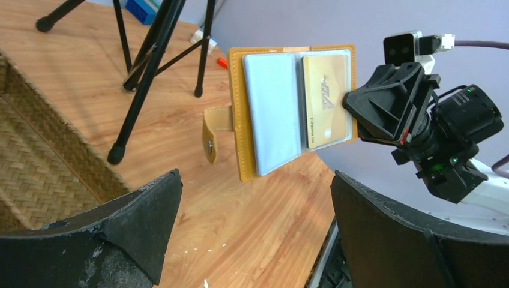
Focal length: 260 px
From the wrist camera's view, which side of the tan-gold credit card @ (326, 71) faces away from the gripper: right or left?
1) left
2) right
-> 2)
If grasping right here misses the tan-gold credit card @ (326, 71), should the retry be further to the left or right in the camera view?
1) right
2) left
-> 1)
